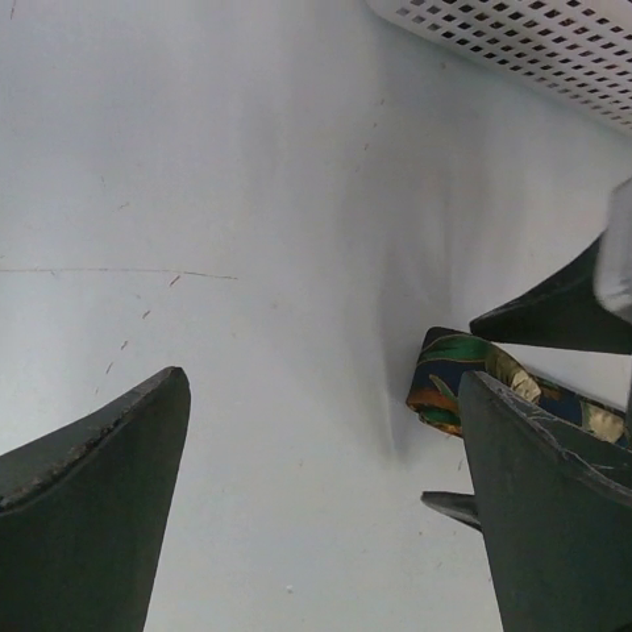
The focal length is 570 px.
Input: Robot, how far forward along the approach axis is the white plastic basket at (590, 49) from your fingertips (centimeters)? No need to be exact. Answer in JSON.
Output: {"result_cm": 22}
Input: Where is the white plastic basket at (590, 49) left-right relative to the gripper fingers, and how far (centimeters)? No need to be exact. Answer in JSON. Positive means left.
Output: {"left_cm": -14}
